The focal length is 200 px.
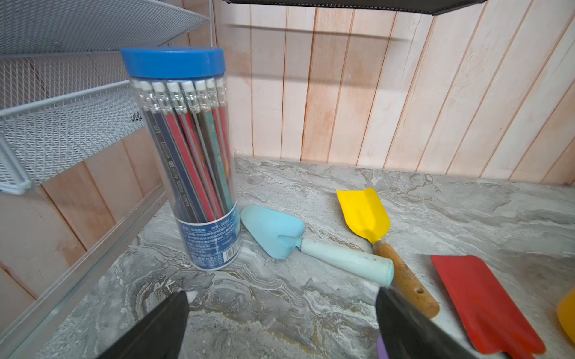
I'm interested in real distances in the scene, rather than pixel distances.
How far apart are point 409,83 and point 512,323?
0.369 meters

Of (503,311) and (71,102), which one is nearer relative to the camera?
(71,102)

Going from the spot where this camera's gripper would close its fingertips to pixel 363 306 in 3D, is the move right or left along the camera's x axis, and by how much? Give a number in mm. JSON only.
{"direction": "right", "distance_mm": 85}

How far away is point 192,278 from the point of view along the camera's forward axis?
0.729ft

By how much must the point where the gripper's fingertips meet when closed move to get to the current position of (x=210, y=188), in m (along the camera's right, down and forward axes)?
(-0.064, -0.047, 0.085)

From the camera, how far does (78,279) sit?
0.217m

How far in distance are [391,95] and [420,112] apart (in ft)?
0.247

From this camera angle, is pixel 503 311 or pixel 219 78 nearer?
pixel 219 78

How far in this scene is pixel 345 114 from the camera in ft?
1.409

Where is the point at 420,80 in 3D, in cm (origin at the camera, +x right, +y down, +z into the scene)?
(26.9, -18.7, 39.0)

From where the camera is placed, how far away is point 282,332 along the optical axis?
18.8 cm

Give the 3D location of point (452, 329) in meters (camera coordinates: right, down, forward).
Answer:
(0.171, 0.136, 0.200)

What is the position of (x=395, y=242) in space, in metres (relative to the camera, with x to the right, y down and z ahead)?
(0.160, 0.078, 0.284)

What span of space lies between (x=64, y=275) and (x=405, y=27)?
59.0cm

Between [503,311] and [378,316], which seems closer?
[378,316]

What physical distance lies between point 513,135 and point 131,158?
0.749 metres

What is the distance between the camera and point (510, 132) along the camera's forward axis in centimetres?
42.2

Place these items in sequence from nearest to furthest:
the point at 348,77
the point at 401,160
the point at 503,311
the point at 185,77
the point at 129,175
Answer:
the point at 185,77
the point at 503,311
the point at 129,175
the point at 348,77
the point at 401,160

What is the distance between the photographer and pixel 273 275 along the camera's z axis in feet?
0.763

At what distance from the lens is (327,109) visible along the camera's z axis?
0.426 meters

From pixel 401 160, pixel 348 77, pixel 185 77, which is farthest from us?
pixel 401 160

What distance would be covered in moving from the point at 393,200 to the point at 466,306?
0.573 ft

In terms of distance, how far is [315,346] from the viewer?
181 mm

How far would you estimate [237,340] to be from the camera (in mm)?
181

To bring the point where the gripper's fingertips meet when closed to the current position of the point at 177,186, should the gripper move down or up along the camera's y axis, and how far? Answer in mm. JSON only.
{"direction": "up", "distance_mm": 48}

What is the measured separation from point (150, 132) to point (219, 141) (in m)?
0.049

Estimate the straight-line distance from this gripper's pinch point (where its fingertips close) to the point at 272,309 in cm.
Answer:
12.8
